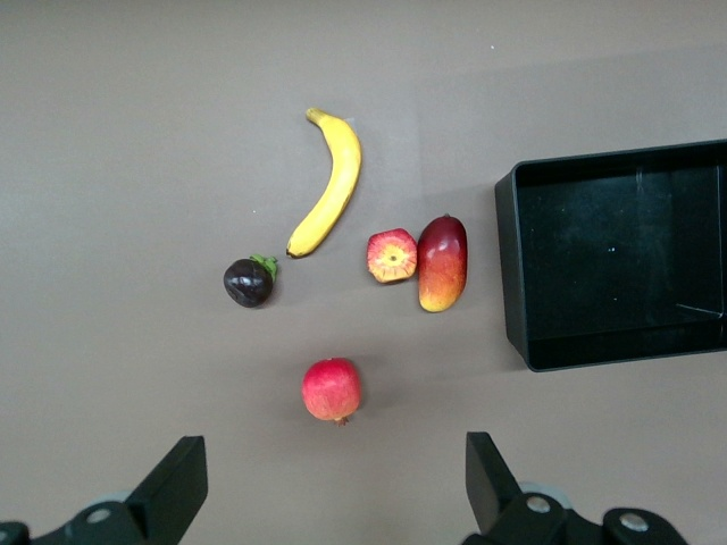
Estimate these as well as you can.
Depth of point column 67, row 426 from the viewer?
0.615 m
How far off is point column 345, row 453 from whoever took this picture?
0.622 m
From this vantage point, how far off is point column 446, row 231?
0.538 m
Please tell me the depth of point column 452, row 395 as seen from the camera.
0.614 m
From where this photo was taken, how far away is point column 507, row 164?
0.580 m
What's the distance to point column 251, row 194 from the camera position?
0.581 m
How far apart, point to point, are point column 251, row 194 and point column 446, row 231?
0.259 m
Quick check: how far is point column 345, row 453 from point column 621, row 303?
0.435 m
